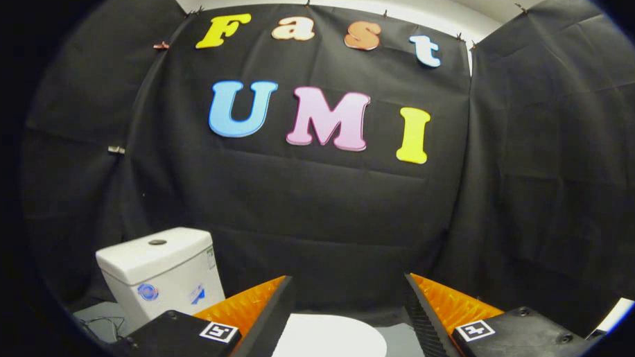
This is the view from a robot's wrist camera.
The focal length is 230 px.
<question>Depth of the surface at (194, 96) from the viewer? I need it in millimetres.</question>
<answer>Close to 937 mm.</answer>
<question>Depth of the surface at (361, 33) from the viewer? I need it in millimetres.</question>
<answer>Close to 1029 mm.</answer>
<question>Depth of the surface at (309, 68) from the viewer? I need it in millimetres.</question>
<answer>Close to 990 mm.</answer>
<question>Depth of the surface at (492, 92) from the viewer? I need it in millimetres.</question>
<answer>Close to 879 mm.</answer>
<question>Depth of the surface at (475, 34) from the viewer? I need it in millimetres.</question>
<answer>Close to 1093 mm.</answer>
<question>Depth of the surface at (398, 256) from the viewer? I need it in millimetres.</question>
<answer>Close to 990 mm.</answer>
